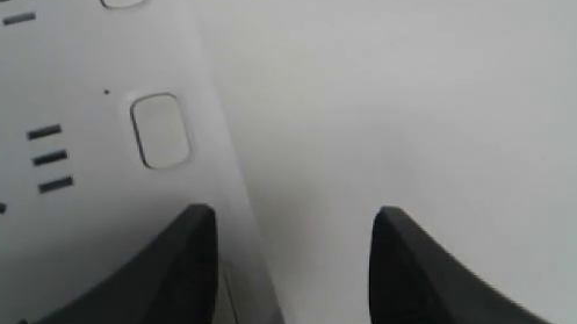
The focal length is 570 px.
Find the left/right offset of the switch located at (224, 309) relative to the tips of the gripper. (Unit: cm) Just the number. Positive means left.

1.6

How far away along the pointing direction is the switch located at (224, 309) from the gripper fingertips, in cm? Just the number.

0.7

